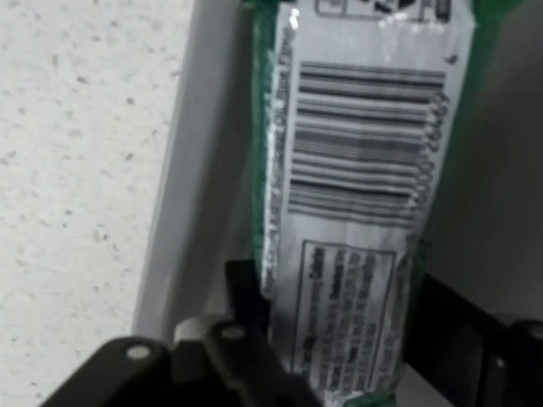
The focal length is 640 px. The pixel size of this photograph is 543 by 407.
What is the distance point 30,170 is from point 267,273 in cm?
8.6

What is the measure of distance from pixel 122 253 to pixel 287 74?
10.2 cm

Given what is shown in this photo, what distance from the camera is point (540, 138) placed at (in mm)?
163

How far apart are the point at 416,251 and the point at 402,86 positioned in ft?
0.12

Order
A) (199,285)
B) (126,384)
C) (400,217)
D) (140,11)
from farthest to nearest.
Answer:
(199,285) → (140,11) → (400,217) → (126,384)

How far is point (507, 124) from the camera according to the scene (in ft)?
0.53

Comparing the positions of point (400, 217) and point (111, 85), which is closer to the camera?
point (400, 217)

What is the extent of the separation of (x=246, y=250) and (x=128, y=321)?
0.06m

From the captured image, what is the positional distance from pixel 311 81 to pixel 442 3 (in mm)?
25

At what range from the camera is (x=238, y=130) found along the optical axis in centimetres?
16.4

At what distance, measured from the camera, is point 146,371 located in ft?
0.36

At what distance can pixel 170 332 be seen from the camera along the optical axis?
0.20 meters

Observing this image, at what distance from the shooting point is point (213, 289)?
201 mm

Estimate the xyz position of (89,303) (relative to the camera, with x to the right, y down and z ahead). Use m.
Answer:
(-0.062, 0.034, 0.212)

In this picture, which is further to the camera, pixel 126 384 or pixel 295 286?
pixel 295 286

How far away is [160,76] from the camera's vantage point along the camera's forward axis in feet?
0.54

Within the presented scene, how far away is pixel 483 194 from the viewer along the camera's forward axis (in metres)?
0.17

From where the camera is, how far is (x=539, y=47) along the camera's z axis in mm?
151

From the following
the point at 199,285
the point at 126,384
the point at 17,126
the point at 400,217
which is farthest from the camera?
the point at 199,285

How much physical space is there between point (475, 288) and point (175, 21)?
0.11m

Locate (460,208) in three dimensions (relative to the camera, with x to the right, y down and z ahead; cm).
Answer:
(5.0, 0.1, 17.6)

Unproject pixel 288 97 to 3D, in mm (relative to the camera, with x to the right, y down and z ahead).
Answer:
(3, -20, 121)
